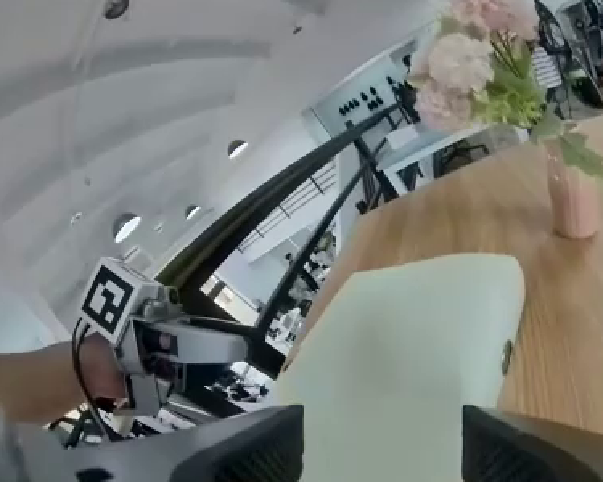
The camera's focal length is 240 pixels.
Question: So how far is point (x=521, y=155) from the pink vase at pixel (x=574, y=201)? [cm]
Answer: approx 34.8 cm

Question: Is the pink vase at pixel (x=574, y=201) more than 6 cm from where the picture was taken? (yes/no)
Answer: Yes.

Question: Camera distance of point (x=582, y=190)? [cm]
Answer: Point (x=582, y=190) sits about 13.9 cm away.

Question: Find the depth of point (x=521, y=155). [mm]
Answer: About 389 mm from the camera.

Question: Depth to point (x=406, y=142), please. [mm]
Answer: That's 1354 mm.

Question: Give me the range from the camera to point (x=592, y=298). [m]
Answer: Somewhere near 0.110 m.

